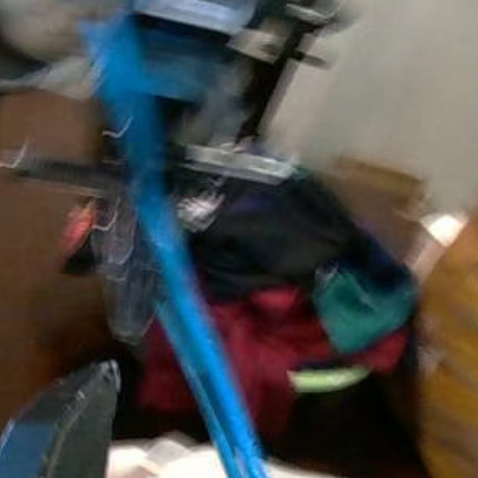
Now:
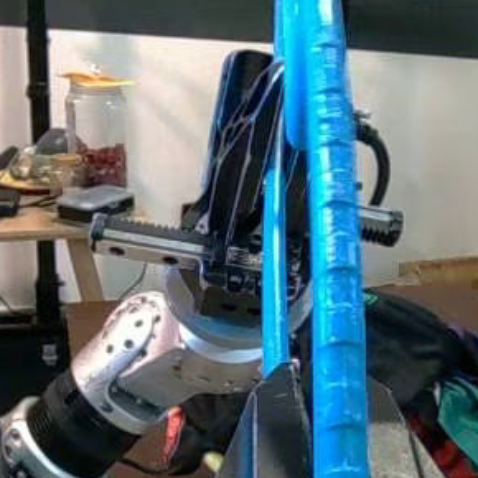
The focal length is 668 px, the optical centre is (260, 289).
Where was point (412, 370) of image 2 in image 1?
[311, 248]
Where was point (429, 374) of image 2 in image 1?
[322, 257]
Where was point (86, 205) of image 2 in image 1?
out of view
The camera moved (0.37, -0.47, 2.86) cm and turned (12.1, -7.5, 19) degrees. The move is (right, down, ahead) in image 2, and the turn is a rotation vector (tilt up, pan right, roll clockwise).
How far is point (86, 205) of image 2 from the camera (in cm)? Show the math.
In image 1: out of view, so can't triangulate
Depth by eye ≈ 127.4 cm
